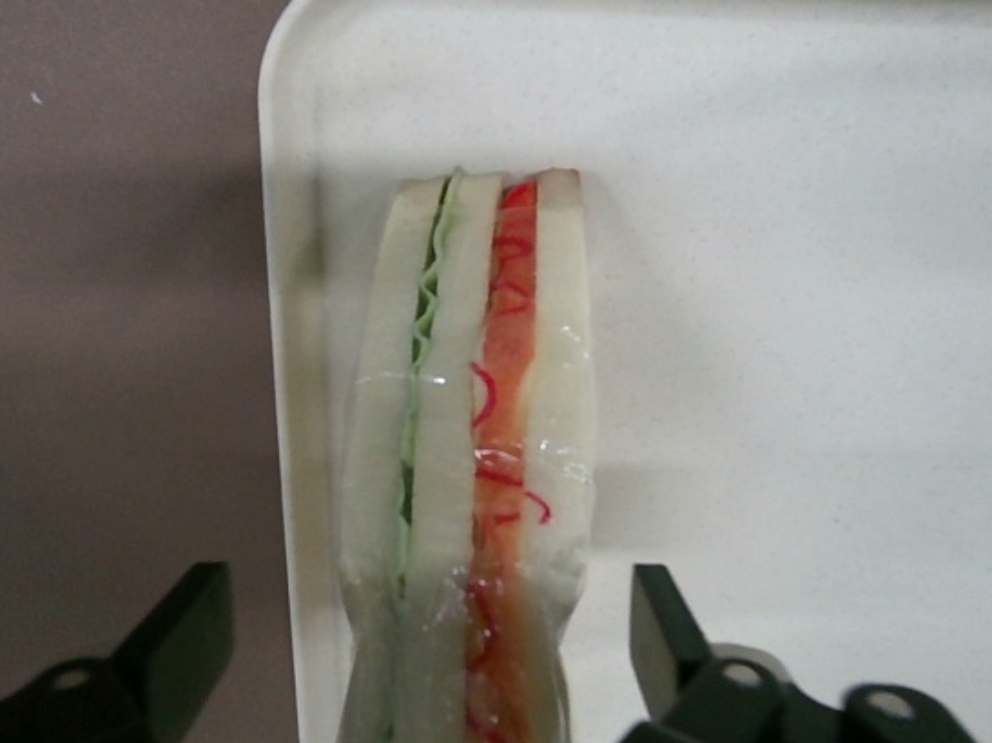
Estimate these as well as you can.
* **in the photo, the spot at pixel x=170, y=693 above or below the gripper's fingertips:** below
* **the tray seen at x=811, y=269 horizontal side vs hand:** right
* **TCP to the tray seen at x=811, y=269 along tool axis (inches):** 1.3
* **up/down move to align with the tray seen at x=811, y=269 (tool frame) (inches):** 2.7 up
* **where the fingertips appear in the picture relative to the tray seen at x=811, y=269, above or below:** below
